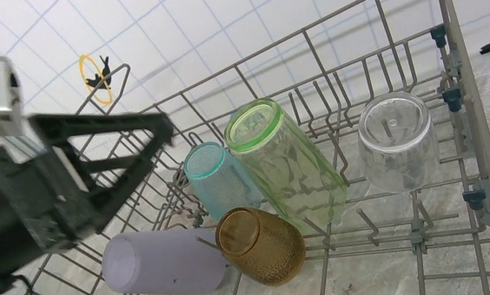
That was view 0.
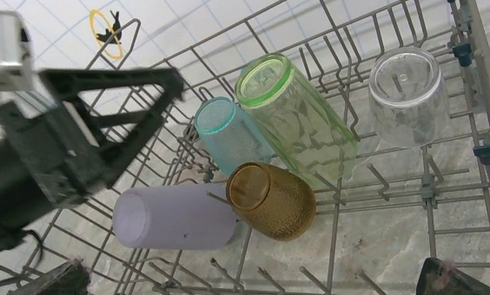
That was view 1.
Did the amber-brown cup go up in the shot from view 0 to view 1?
yes
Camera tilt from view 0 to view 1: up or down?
down
